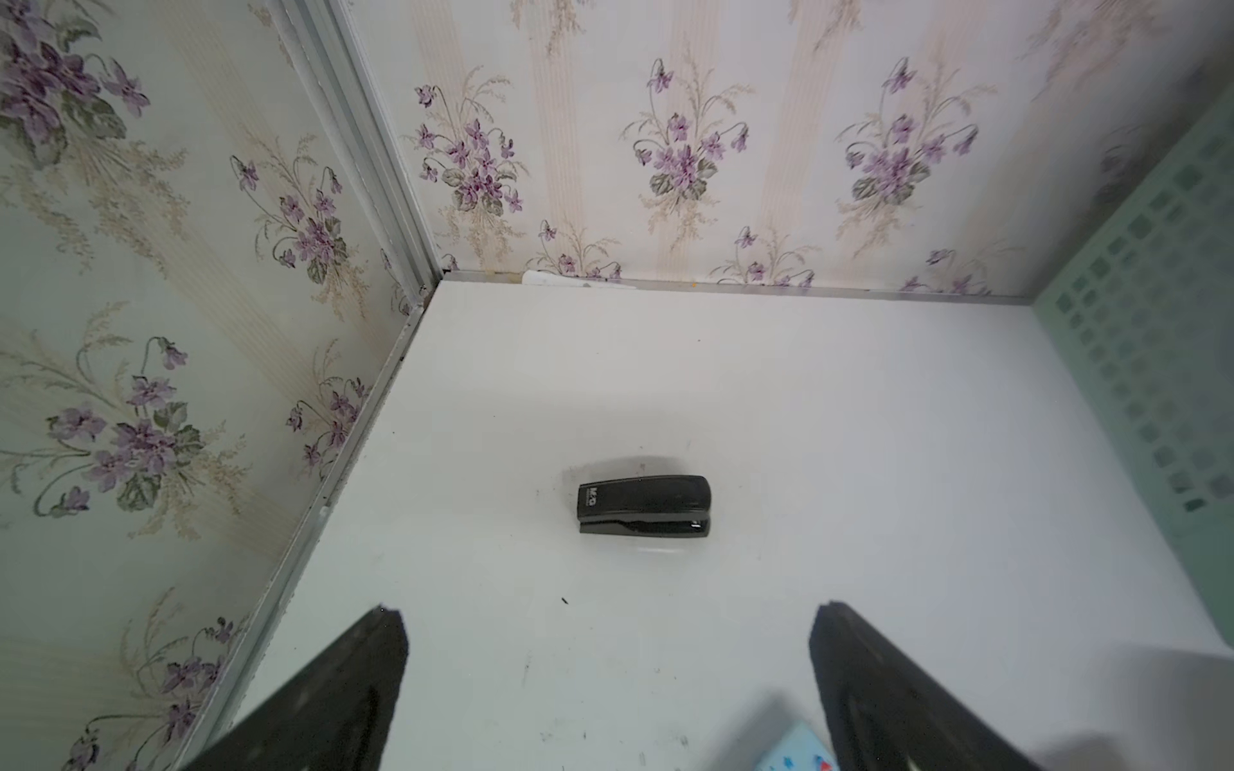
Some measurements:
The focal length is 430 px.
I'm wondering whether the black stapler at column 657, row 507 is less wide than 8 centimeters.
Yep

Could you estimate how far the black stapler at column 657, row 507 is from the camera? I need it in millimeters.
314 millimeters or so.

